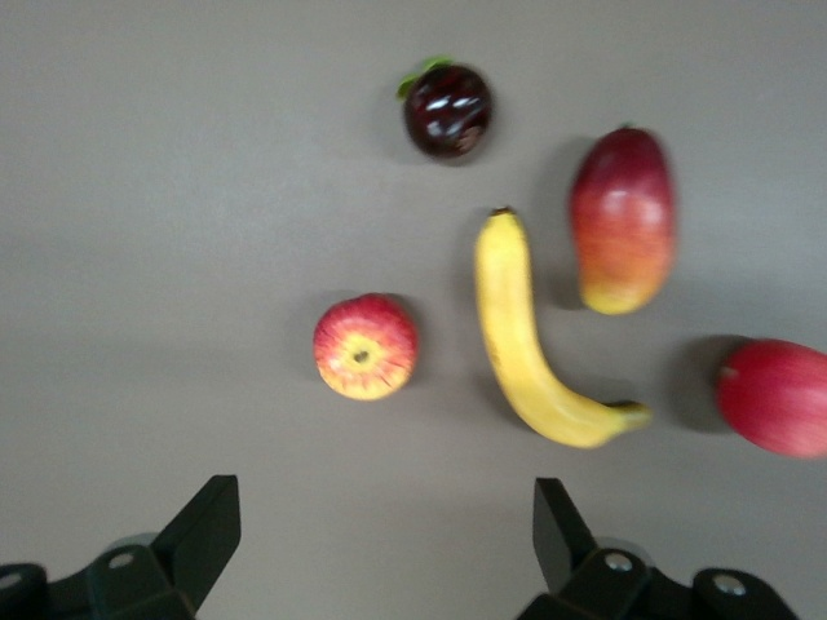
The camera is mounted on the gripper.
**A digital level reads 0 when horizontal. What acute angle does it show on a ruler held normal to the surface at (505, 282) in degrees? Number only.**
85

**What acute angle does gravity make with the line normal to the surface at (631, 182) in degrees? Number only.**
10

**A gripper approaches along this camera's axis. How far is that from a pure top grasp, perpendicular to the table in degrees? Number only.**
9

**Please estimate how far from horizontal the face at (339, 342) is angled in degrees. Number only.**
7

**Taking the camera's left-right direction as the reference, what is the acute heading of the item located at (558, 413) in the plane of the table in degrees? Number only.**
54

